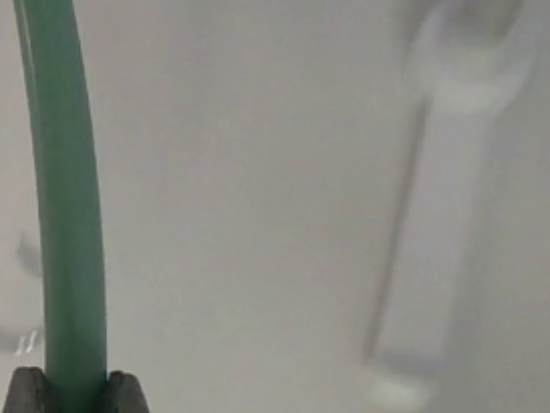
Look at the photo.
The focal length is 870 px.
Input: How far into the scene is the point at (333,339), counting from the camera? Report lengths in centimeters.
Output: approximately 44.7 cm
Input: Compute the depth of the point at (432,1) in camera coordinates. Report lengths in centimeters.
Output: approximately 51.2 cm
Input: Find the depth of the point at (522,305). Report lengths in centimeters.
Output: approximately 45.4 cm
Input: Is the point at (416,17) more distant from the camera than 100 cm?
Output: no
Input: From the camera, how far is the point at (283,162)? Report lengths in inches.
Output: approximately 18.9 in
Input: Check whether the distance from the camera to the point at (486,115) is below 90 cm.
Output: yes
